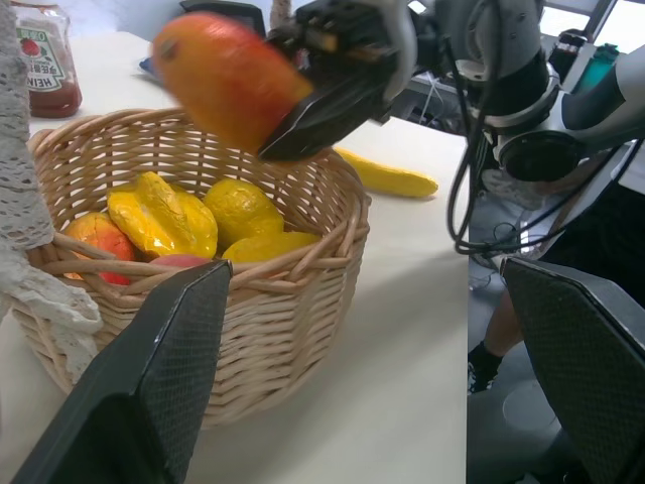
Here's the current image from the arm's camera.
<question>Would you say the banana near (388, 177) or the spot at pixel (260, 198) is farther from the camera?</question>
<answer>the banana near (388, 177)</answer>
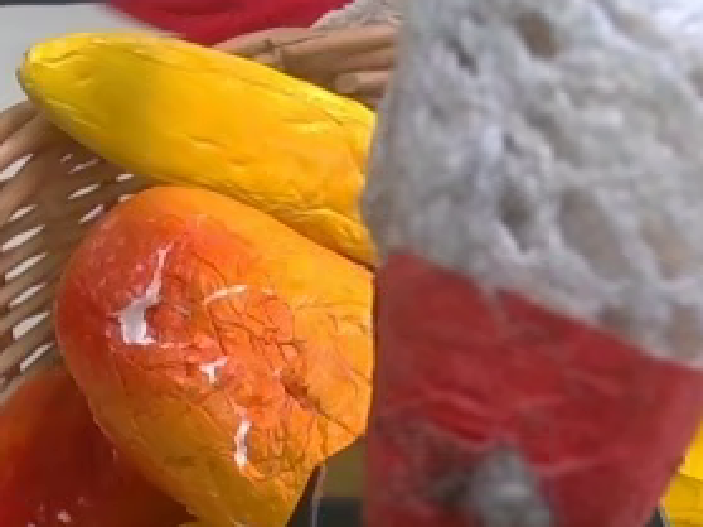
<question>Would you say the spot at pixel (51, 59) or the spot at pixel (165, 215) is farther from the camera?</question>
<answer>the spot at pixel (51, 59)</answer>
